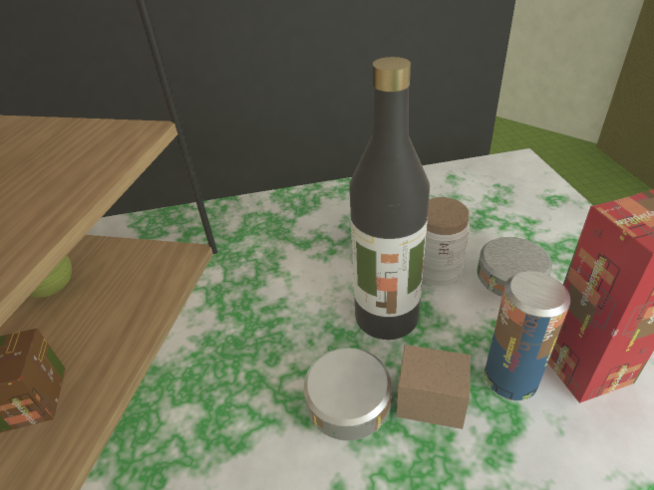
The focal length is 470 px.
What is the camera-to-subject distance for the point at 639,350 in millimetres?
424

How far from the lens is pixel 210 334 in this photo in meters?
0.559

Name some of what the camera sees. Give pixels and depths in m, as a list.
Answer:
- can (509, 261): 0.565 m
- box (434, 386): 0.423 m

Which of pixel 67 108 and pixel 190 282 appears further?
pixel 67 108

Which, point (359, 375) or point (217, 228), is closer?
point (359, 375)

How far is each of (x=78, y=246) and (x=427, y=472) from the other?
0.548 meters

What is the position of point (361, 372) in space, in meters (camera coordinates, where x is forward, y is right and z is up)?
(0.463, 0.034, -0.125)

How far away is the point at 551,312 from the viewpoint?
380 mm

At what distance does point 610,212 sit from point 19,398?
0.540 m

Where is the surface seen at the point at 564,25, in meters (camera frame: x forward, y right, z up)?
(2.405, 1.263, 1.167)

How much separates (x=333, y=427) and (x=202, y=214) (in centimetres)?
32.5

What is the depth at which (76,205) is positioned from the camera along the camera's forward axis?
419 millimetres

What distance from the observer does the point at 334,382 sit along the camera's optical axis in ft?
1.501

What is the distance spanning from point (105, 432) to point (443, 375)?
325mm

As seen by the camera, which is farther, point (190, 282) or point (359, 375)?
point (190, 282)

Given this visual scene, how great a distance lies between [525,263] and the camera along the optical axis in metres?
0.560

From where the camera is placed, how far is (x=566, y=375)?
18.42 inches

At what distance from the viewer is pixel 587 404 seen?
458 mm
